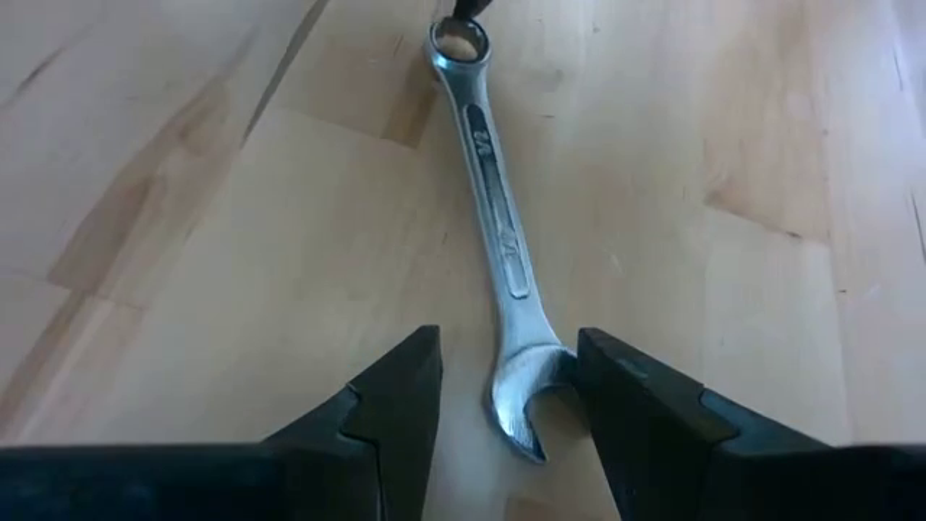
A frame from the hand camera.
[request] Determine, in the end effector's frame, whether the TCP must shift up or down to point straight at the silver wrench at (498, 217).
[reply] up
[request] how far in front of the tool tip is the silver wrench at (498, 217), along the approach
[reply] 0.006m
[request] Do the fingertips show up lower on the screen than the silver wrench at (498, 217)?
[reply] yes
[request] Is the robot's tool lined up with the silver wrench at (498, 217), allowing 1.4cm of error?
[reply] no
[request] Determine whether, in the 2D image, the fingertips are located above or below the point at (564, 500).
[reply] above
